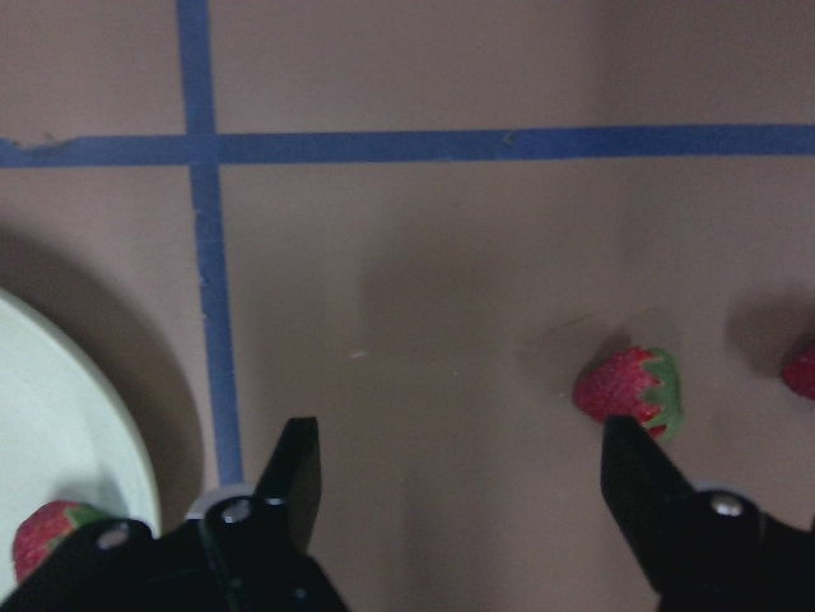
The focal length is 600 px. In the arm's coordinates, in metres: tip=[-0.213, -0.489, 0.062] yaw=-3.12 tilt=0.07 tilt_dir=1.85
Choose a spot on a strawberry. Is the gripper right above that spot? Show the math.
Strawberry: at (634, 383)
Going straight down, the gripper lands at: (449, 366)
Gap right in the image ≈ 0.058 m
Gap up in the image ≈ 0.003 m
Image right, in the arm's axes = (cos(yaw), sin(yaw)) = (cos(-3.12), sin(-3.12)) = (-1.000, -0.022)
Image up, in the arm's axes = (-sin(yaw), cos(yaw)) = (0.022, -1.000)
Move = gap right × image right + gap up × image up = 0.058 × (-1.000, -0.022) + 0.003 × (0.022, -1.000) = (-0.058, -0.004) m
Goal = tip + move = (-0.213, -0.489) + (-0.058, -0.004) = (-0.271, -0.493) m
Distance to move = √((-0.058)² + (-0.004)²) = 0.058 m
Lined up (within 0.02 m)? 0.058 ≥ 0.02, so no
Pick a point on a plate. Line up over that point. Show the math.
Plate: at (71, 445)
Going straight down, the gripper lands at: (449, 366)
Gap right in the image ≈ -0.138 m
Gap up in the image ≈ -0.024 m
Image right, in the arm's axes = (cos(yaw), sin(yaw)) = (cos(-3.12), sin(-3.12)) = (-1.000, -0.022)
Image up, in the arm's axes = (-sin(yaw), cos(yaw)) = (0.022, -1.000)
Move = gap right × image right + gap up × image up = -0.138 × (-1.000, -0.022) + (-0.024) × (0.022, -1.000) = (0.137, 0.027) m
Goal = tip + move = (-0.213, -0.489) + (0.137, 0.027) = (-0.076, -0.462) m
Distance to move = √(0.137² + 0.027²) = 0.140 m
Lined up before moving (within 0.02 m)? 0.140 ≥ 0.02, so no
